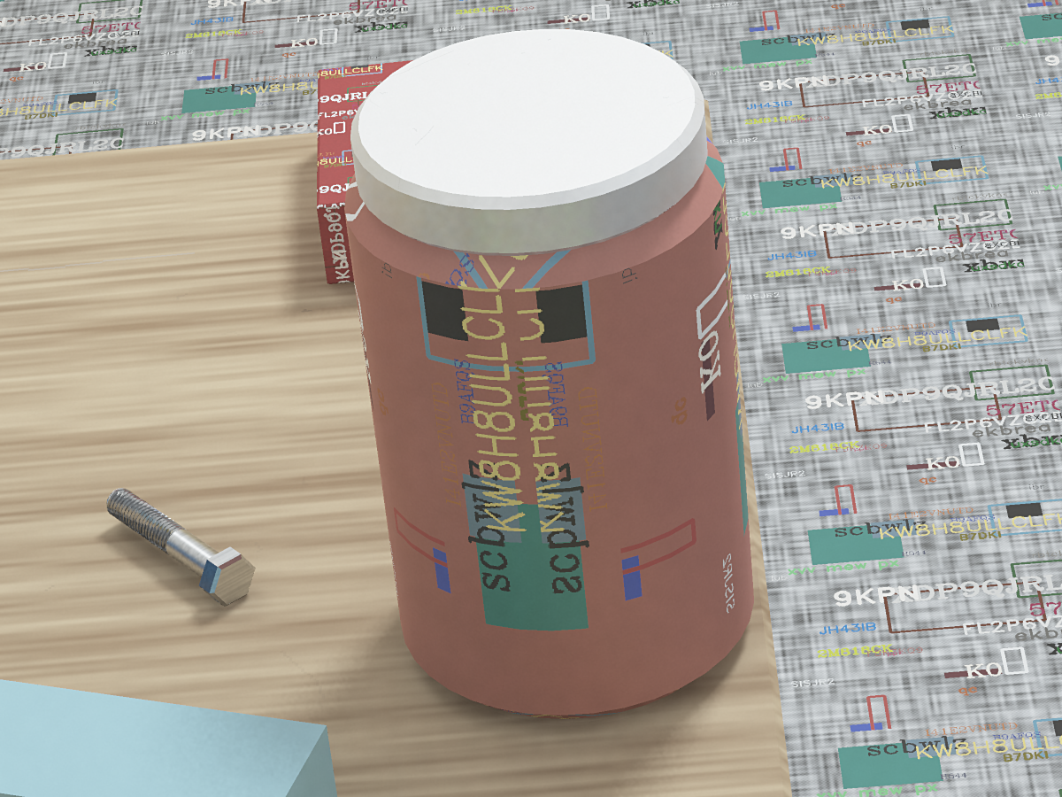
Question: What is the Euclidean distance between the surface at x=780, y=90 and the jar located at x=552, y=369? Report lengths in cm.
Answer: That's roughly 216.9 cm.

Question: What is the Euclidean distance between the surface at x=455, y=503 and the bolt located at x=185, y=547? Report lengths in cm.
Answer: That's roughly 11.4 cm.

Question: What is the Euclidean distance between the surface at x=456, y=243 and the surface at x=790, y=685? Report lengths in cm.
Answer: That's roughly 154.8 cm.

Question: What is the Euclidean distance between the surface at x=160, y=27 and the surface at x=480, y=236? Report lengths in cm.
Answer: That's roughly 238.3 cm.

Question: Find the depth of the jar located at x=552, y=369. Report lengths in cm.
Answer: Somewhere near 81.4 cm.

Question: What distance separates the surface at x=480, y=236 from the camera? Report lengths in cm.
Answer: Its depth is about 80.0 cm.

